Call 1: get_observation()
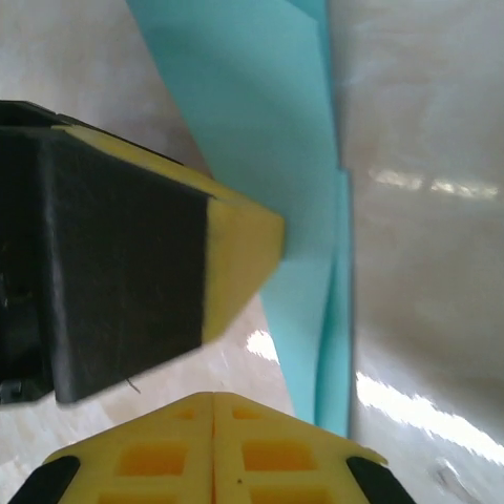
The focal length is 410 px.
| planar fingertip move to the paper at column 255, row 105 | 12 millimetres to the right, 60 millimetres up |
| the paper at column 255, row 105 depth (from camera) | 120 millimetres |
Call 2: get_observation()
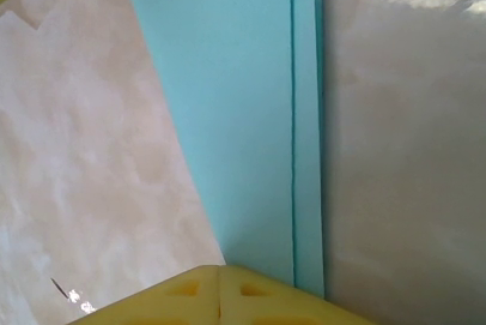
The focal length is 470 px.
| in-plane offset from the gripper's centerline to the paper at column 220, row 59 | 1 millimetre to the left, 45 millimetres up |
